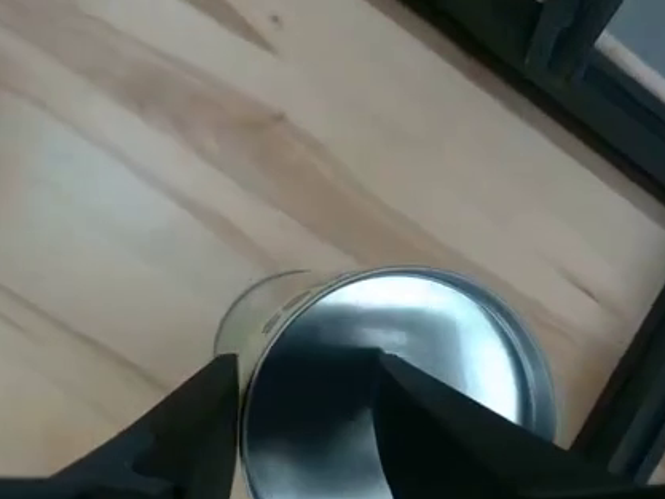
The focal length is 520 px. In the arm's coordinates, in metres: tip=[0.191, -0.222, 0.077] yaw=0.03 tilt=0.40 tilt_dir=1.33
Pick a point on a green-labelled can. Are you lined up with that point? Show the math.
Green-labelled can: at (444, 341)
Where the gripper would land: (307, 374)
Error right in the image ≈ 0.030 m
Error up in the image ≈ 0.007 m
Image right, in the arm's axes = (cos(yaw), sin(yaw)) = (cos(0.03), sin(0.03)) = (1.000, 0.030)
Image up, in the arm's axes = (-sin(yaw), cos(yaw)) = (-0.030, 1.000)
Move = error right × image right + error up × image up = 0.030 × (1.000, 0.030) + 0.007 × (-0.030, 1.000) = (0.030, 0.008) m
New position = tip + move = (0.191, -0.222) + (0.030, 0.008) = (0.221, -0.214) m
Distance to move = √(0.030² + 0.008²) = 0.031 m
Lined up (within 0.02 m)? 0.031 ≥ 0.02, so no
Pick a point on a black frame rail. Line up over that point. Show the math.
Black frame rail: at (659, 341)
Where the gripper would land: (307, 374)
Error right in the image ≈ 0.170 m
Error up in the image ≈ 0.000 m
Image right, in the arm's axes = (cos(yaw), sin(yaw)) = (cos(0.03), sin(0.03)) = (1.000, 0.030)
Image up, in the arm's axes = (-sin(yaw), cos(yaw)) = (-0.030, 1.000)
Move = error right × image right + error up × image up = 0.170 × (1.000, 0.030) + 0.000 × (-0.030, 1.000) = (0.170, 0.005) m
New position = tip + move = (0.191, -0.222) + (0.170, 0.005) = (0.361, -0.217) m
Distance to move = √(0.170² + 0.005²) = 0.170 m
Lined up before the move (within 0.02 m)? 0.170 ≥ 0.02, so no
